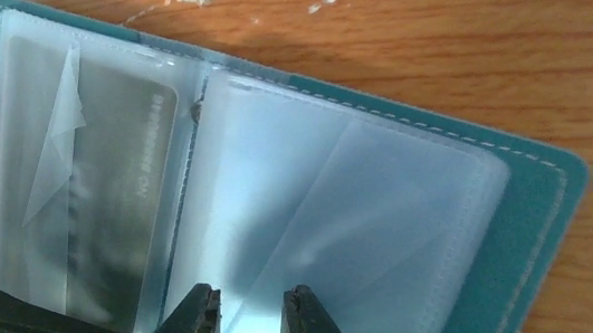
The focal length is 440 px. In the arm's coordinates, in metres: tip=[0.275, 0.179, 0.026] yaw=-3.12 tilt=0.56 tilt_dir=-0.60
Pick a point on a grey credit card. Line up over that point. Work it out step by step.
Grey credit card: at (115, 190)
Going straight down, the gripper lands at: (269, 289)
Error right in the picture ≈ -0.045 m
Error up in the picture ≈ 0.020 m
Picture right, in the arm's axes = (cos(yaw), sin(yaw)) = (cos(-3.12), sin(-3.12)) = (-1.000, -0.022)
Picture up, in the arm's axes = (-sin(yaw), cos(yaw)) = (0.022, -1.000)
Move = error right * picture right + error up * picture up = -0.045 * (-1.000, -0.022) + 0.020 * (0.022, -1.000) = (0.045, -0.019) m
New position = tip + move = (0.275, 0.179) + (0.045, -0.019) = (0.320, 0.160) m
Length of the move = sqrt(0.045^2 + (-0.019)^2) = 0.049 m
Lined up to begin with (within 0.02 m)? 0.049 >= 0.02, so no
